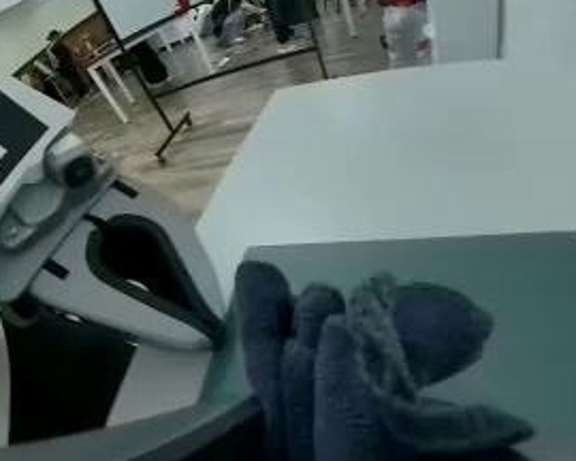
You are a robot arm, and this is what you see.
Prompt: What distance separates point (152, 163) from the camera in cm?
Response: 227.1

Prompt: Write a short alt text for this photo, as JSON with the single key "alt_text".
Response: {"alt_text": "Wrist-camera view of a gripper beside a bunched dark blue cloth, with a white table and a room with a wooden floor behind."}

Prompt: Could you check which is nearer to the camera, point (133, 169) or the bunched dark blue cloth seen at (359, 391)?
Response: bunched dark blue cloth seen at (359, 391)

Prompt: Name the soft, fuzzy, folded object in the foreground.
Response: A bunched dark blue cloth

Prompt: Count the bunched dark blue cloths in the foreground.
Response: There is one bunched dark blue cloth.

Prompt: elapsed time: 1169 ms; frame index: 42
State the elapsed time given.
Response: 1169 ms

